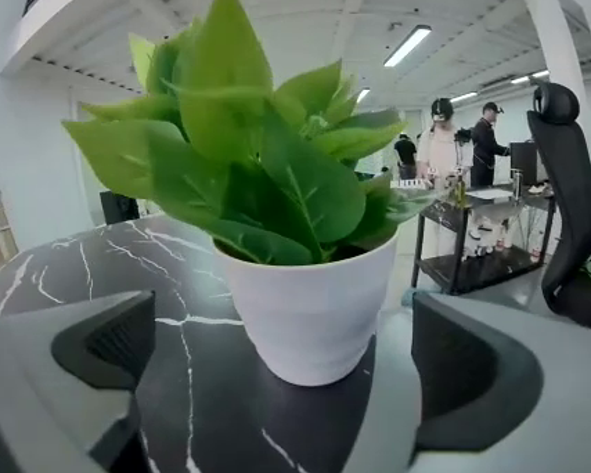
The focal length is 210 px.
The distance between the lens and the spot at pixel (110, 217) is 251 centimetres.
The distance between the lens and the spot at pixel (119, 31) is 112 centimetres.
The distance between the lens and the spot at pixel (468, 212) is 96 centimetres.
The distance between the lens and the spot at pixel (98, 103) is 217 centimetres.
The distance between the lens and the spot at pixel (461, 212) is 97 centimetres.
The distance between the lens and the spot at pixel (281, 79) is 354 centimetres.
